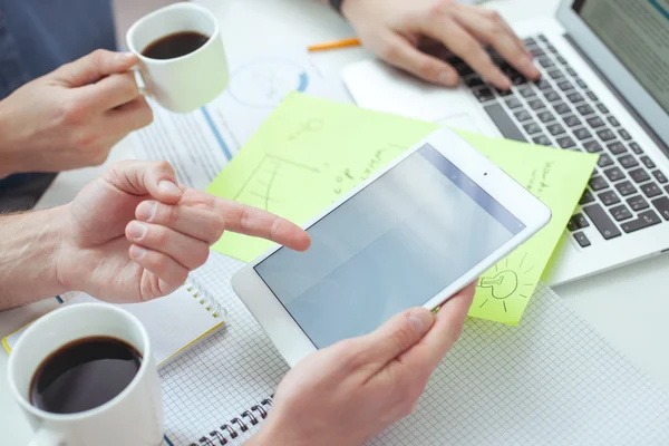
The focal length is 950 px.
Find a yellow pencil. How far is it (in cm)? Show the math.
Position in the image: (335, 45)
Edge pixels: (307, 48), (361, 42)
Size in the image = sqrt((361 - 307)^2 + (48 - 42)^2) = 54 px
Actual size: about 5.2 cm
Depth = focal length * actual size / size in the image = 950 * 5.2 / 54 = 91.5 cm
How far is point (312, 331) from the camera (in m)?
0.65
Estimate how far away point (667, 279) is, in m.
0.71
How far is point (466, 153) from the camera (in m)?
0.69
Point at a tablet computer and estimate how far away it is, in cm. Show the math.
Position in the image: (390, 245)
Edge pixels: (257, 319), (513, 181)
Size in the image = sqrt((513 - 257)^2 + (319 - 181)^2) = 291 px
Actual size: about 20.5 cm
Depth = focal length * actual size / size in the image = 950 * 20.5 / 291 = 66.9 cm
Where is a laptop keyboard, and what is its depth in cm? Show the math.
Position in the image: (578, 129)
Edge pixels: (493, 51), (656, 223)
Size in the image = sqrt((656 - 493)^2 + (223 - 51)^2) = 237 px
Actual size: about 19.6 cm
Depth = focal length * actual size / size in the image = 950 * 19.6 / 237 = 78.6 cm
